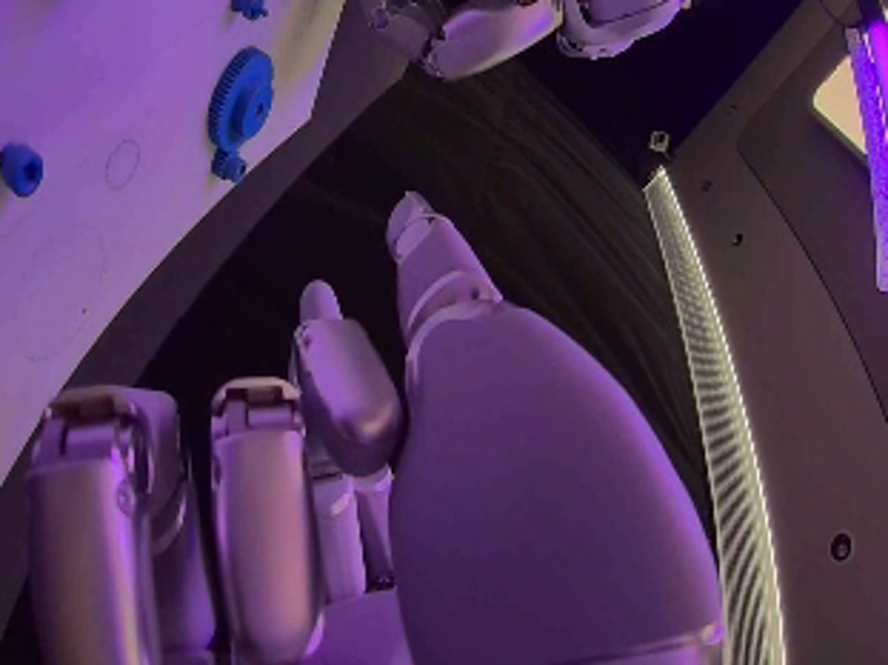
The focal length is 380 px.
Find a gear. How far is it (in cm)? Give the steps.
Pixel: (244, 101)
Opposite edges: (217, 149), (265, 55)
Apparent size = sqrt((265 - 217)^2 + (149 - 55)^2) = 106 px
True size ≈ 6.1 cm
Depth = focal length * true size / apparent size = 380 * 6.1 / 106 = 21.9 cm
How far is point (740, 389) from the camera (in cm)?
138.1
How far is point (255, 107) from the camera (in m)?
0.227
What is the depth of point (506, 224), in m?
1.202
